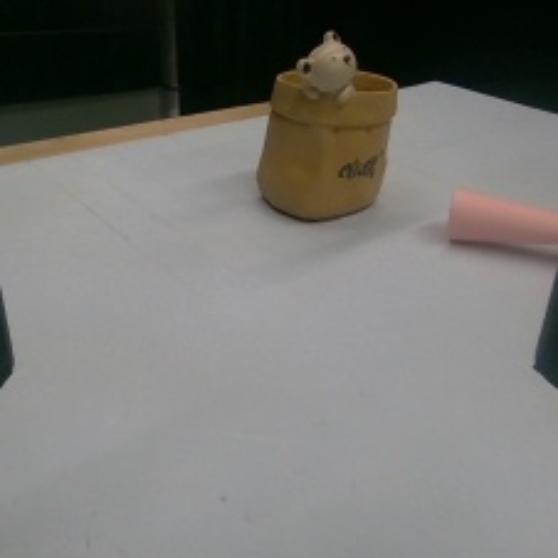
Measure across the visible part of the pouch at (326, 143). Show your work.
Real span ~ 7.1 cm
Opposite edges: (312, 221), (334, 100)
Span in pixels = sqrt((334 - 312)**2 + (221 - 100)**2) = 123 px
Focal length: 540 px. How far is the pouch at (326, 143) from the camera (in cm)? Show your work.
Depth = focal length * real span / span in pixels = 540 * 7.1 / 123 = 31.2 cm
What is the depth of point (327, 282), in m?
0.277
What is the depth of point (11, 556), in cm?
14.7
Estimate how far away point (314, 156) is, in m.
0.311
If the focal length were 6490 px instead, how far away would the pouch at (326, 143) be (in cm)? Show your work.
Depth = focal length * real span / span in pixels = 6490 * 7.1 / 123 = 374.6 cm
